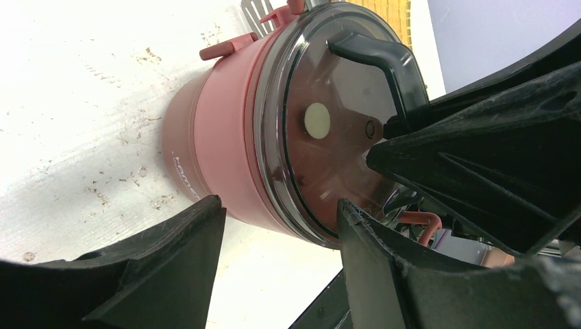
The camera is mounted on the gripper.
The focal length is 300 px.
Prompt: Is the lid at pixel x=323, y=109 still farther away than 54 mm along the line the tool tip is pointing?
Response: No

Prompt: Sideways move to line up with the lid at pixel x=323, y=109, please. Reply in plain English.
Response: Compared with the fingertips, the lid at pixel x=323, y=109 sits off to the side by 23 mm right.

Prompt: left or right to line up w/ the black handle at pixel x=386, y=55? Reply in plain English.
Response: For alignment with the black handle at pixel x=386, y=55, the direction of travel is right.

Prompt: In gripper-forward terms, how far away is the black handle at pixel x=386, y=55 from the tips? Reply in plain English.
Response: Projected onto the approach axis, the distance from the fingertips to the black handle at pixel x=386, y=55 comes to 45 mm.

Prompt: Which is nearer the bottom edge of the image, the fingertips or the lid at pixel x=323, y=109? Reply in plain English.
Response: The fingertips are nearer the bottom of the image than the lid at pixel x=323, y=109.

